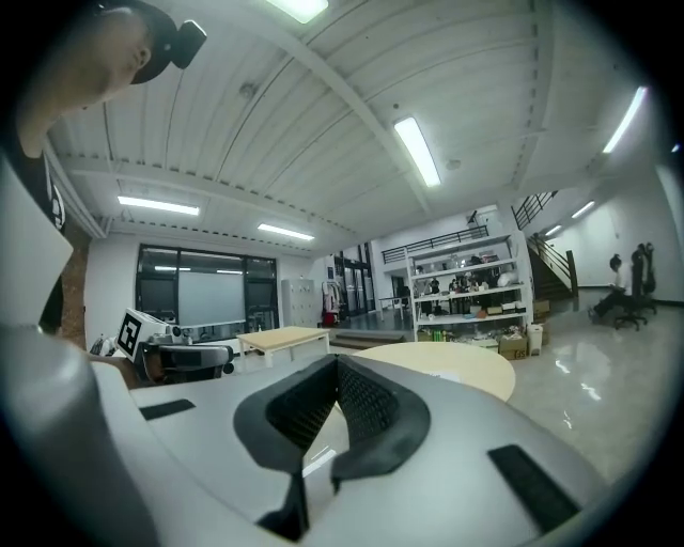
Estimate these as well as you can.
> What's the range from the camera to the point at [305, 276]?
approximately 5.38 m
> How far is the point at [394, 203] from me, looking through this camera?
approximately 2.98 m
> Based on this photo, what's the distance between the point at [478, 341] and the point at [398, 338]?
approximately 1.64 m
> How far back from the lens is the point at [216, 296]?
approximately 3.50 m
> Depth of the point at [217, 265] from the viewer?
approximately 3.63 m
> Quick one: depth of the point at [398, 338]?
approximately 3.35 m
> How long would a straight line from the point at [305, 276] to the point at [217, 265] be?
approximately 2.69 m
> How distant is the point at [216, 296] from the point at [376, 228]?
approximately 4.44 m
